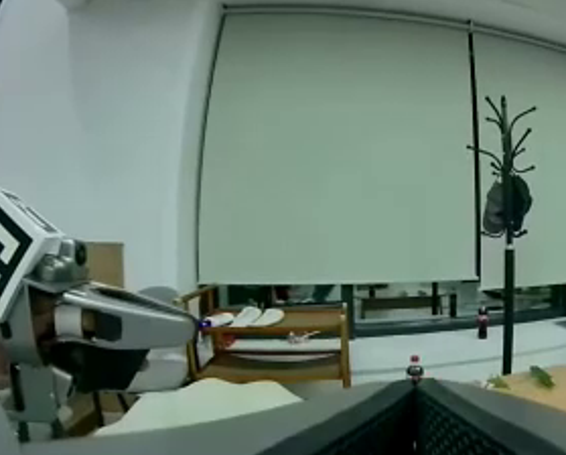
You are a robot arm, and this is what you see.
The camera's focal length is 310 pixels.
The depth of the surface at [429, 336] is 170 centimetres.
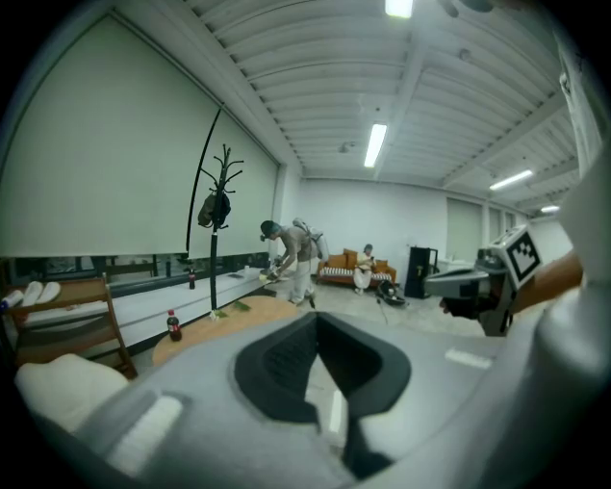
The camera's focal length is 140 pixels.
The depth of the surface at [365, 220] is 338 centimetres.
